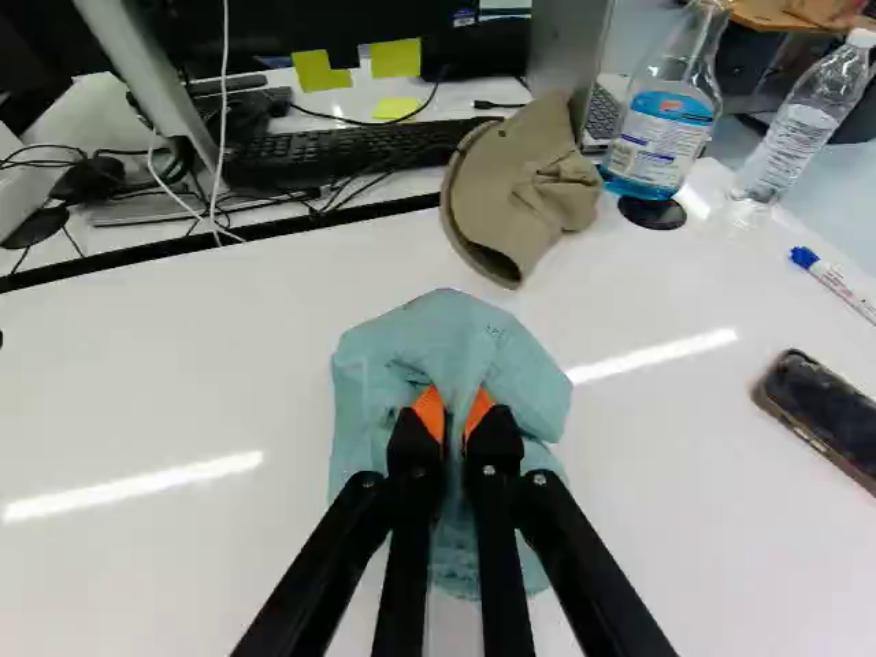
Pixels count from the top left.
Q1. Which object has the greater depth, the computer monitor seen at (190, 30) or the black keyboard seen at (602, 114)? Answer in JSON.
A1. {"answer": "black keyboard"}

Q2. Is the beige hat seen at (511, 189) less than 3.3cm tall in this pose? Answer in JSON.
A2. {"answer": false}

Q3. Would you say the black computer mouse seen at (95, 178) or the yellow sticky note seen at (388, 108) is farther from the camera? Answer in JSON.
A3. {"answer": "yellow sticky note"}

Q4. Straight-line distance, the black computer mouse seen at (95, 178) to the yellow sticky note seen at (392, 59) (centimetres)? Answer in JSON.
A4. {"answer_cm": 45.8}

